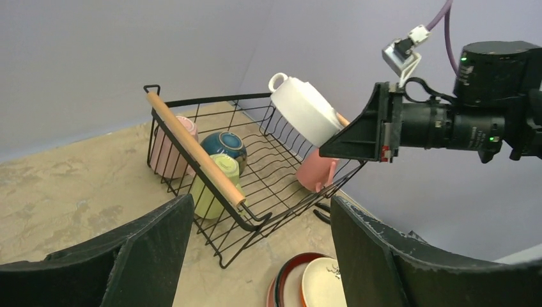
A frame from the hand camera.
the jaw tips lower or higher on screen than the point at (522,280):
higher
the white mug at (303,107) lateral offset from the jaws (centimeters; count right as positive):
+4
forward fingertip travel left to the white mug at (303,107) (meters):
0.20
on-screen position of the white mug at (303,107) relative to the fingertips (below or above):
above
